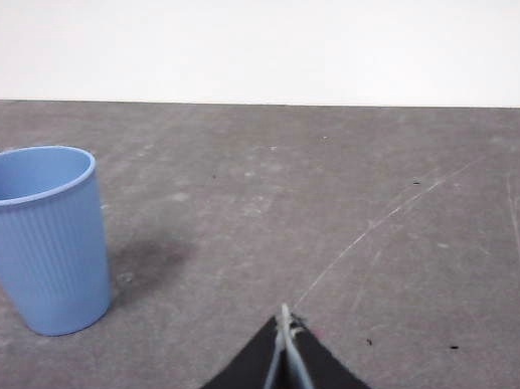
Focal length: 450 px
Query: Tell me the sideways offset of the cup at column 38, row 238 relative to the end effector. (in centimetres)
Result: 13.7 cm left.
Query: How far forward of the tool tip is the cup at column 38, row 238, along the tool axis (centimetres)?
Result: Approx. 12.3 cm.
